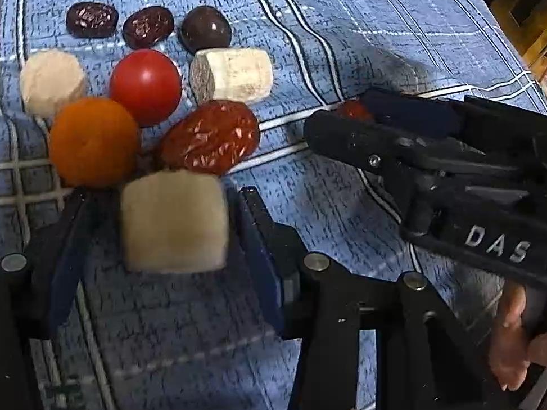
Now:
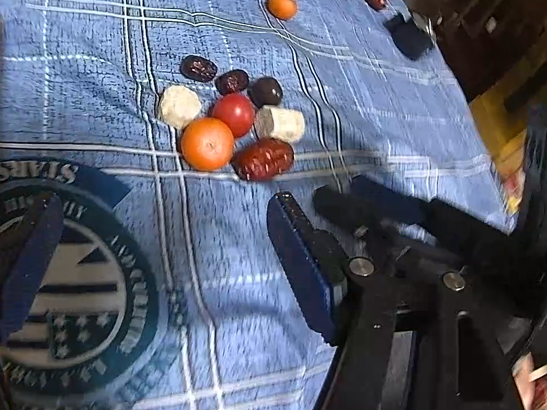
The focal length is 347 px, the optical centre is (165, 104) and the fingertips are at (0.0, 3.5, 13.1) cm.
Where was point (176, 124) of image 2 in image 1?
[46, 112]
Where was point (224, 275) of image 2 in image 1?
[152, 356]
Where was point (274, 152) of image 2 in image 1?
[214, 127]
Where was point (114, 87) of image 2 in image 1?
out of view
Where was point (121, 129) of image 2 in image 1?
out of view
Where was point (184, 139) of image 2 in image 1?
[52, 137]
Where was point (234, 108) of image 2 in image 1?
[139, 72]
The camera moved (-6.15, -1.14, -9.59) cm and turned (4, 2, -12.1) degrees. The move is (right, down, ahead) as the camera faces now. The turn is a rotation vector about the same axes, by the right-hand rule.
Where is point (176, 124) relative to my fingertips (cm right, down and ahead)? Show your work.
Match in image 1: (46, 112)
Lens distortion: small
With the camera's turn undone = (46, 112) rotated by (-4, -2, 12.1) degrees = (31, 110)
Disparity in x = 31 - 176 = -145 px
Pixels from centre = 31 - 165 = -134 px
Depth = (focal length * move right - pixels from centre * move ahead) / disparity = (347 * (-6.15) - (-134) * (-9.59)) / (-145) = (-2134.05 - 1285.06) / (-145) = -3419.11 / (-145) = 23.6 cm
Right of the camera = (x - centre x) * depth / focal length = (176 - 165) * 23.6 / 347 = 0.7 cm
Down from the camera = (y - centre y) * depth / focal length = (124 - 104) * 23.6 / 347 = 1.4 cm
Offset = (right, down, depth) - fingertips = (0.7, 1.4, 23.6) - (0.0, 3.5, 13.1) = (0.7, -2.1, 10.5) cm
If I closed now, would that point be between the fingertips? no
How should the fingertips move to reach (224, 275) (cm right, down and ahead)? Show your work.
Match in image 1: (152, 356)
Lens distortion: too large to triangulate
Depth by eye ~ 18.6 cm
Right of the camera ~ 3.5 cm
Down from the camera ~ 10.2 cm
Offset = (right, down, depth) - fingertips = (3.5, 10.2, 18.6) - (0.0, 3.5, 13.1) = (3.5, 6.7, 5.5) cm
If I closed now, would that point be between the fingertips? no
